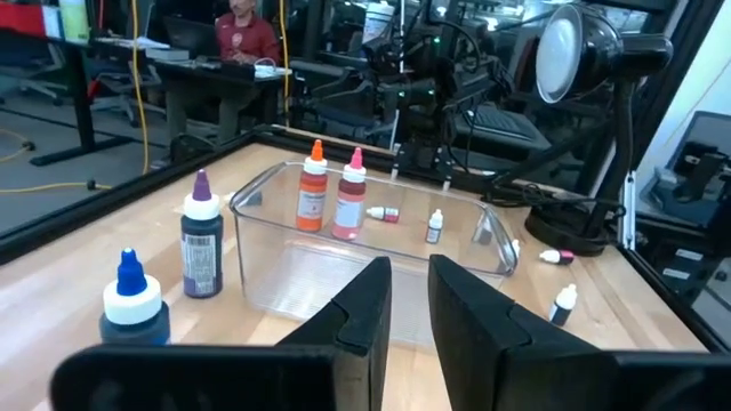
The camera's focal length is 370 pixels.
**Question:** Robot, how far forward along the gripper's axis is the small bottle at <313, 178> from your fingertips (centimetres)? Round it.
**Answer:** 35 cm

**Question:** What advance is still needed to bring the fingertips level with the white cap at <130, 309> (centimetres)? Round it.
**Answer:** 7 cm

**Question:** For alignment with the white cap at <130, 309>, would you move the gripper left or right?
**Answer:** left

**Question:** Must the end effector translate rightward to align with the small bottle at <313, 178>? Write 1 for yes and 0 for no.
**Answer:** 0

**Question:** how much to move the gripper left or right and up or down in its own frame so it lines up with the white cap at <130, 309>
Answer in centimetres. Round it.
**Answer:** 14 cm left; 6 cm down

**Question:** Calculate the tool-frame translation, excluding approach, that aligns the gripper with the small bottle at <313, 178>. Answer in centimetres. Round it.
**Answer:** 8 cm left; 7 cm down

